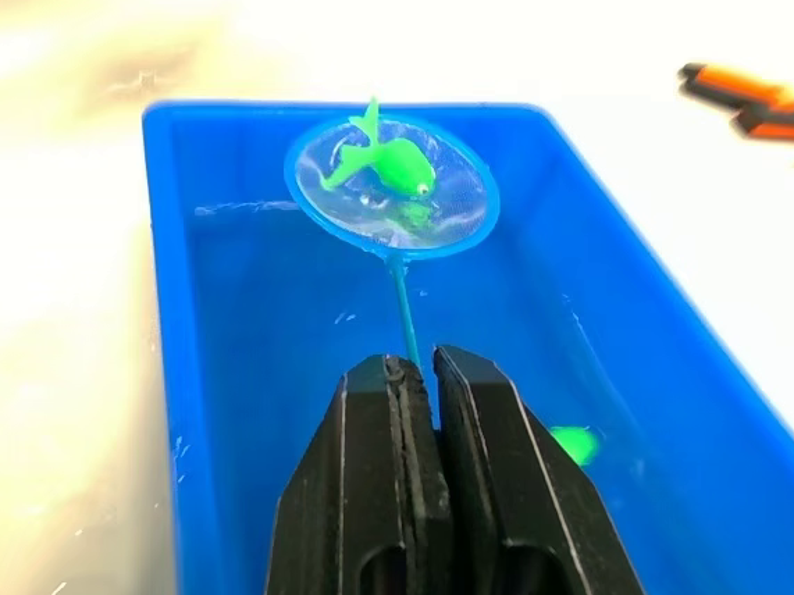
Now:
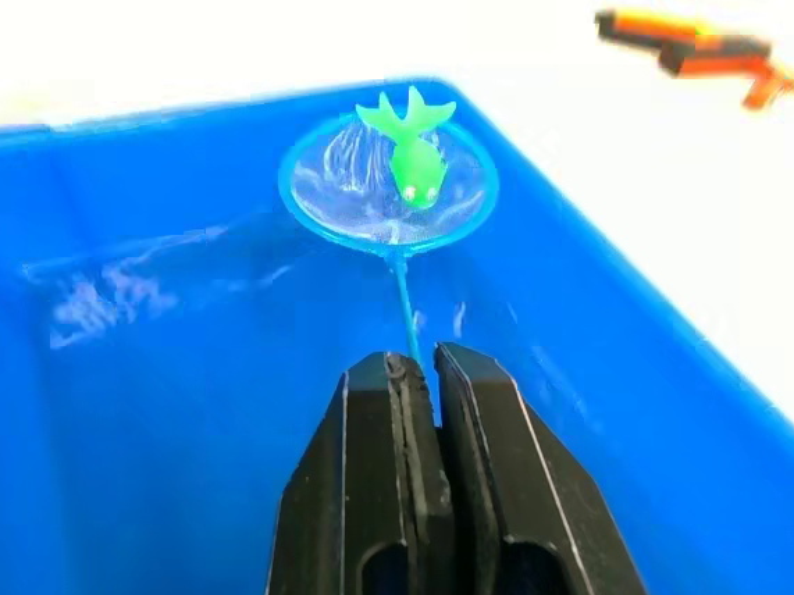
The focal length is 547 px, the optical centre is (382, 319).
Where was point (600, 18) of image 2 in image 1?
[688, 72]
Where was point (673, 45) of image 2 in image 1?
[752, 107]
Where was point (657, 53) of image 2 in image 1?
[734, 113]
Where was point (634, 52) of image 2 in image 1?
[710, 109]
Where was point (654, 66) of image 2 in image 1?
[727, 124]
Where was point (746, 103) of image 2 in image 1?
out of view
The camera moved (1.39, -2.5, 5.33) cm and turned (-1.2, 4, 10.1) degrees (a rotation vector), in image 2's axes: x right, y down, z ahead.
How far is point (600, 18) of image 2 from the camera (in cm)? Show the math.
In image 1: (688, 72)
Lens distortion: small
With the camera's turn undone = (688, 72) rotated by (1.2, -4, -10.1) degrees = (596, 21)
Parallax in x = 596 - 600 = -4 px, too small to triangulate
Depth ≈ 53.2 cm
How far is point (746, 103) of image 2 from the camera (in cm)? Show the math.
In image 1: out of view, so can't triangulate
Depth ≈ 46.3 cm
